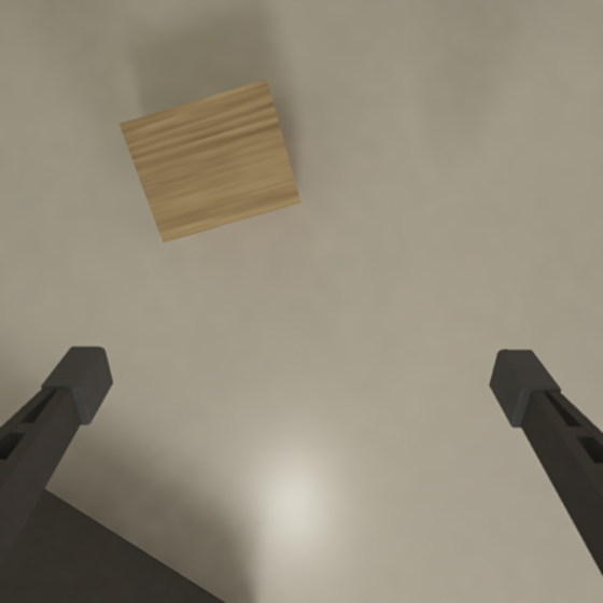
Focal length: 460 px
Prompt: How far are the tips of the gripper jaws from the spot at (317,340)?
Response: About 2.6 inches.

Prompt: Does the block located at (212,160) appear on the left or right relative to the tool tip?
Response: Left.

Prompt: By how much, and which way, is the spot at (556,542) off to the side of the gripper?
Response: 4.8 inches to the right.

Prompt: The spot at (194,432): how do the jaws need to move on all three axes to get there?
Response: 1.8 inches to the left, 2.8 inches down, 1.8 inches forward.

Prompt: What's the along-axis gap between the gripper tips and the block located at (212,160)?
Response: About 1.8 inches.

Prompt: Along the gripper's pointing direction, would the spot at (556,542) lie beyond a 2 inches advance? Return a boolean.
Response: False

